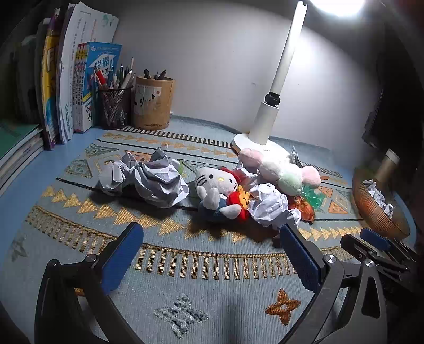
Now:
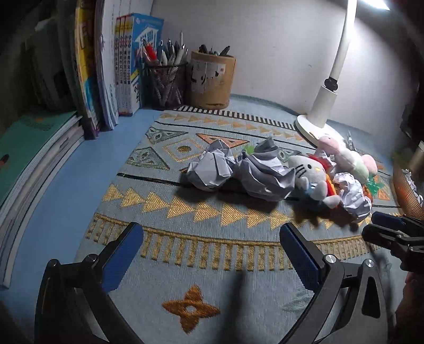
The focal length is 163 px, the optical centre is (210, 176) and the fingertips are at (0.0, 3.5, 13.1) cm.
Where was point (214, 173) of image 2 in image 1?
[110, 179]
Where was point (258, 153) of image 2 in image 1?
[149, 162]
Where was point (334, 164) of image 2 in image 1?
[252, 175]
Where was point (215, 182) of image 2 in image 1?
[110, 186]
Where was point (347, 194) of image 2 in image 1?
[259, 204]
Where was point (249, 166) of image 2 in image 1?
[138, 173]
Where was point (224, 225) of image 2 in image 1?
[115, 224]
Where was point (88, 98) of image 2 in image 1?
[47, 114]
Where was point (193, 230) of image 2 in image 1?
[91, 225]
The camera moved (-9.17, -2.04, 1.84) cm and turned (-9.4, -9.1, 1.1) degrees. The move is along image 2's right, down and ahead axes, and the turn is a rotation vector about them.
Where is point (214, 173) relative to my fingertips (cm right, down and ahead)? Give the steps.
Match in image 1: (110, 179)
Lens distortion: too large to triangulate
Depth by eye ≈ 15.8 cm
Right of the camera = (x - centre x) * depth / focal length = (214 - 210) * 15.8 / 163 = 0.4 cm
Down from the camera = (y - centre y) * depth / focal length = (173 - 176) * 15.8 / 163 = -0.3 cm
From the fingertips = (right, down, depth) - fingertips = (0.4, -0.3, 15.8) - (0.0, 3.5, 13.1) = (0.4, -3.8, 2.7) cm
If I closed now, would that point be between the fingertips? no
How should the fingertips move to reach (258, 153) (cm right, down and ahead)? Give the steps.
Match in image 1: (149, 162)
Lens distortion: small
Without the rotation = (149, 162) rotated by (9.4, 9.1, -1.1) degrees = (175, 137)
Disparity in x = 175 - 258 = -83 px
Pixels from centre = 175 - 210 = -35 px
Depth = (focal length * move right - pixels from centre * move ahead) / disparity = (163 * (-9.17) - (-35) * 1.84) / (-83) = (-1494.71 - (-64.4)) / (-83) = -1430.31 / (-83) = 17.2 cm
Right of the camera ≈ 5.3 cm
Down from the camera ≈ -2.5 cm
From the fingertips = (right, down, depth) - fingertips = (5.3, -2.5, 17.2) - (0.0, 3.5, 13.1) = (5.3, -6.0, 4.1) cm
If I closed now, would that point be between the fingertips? no
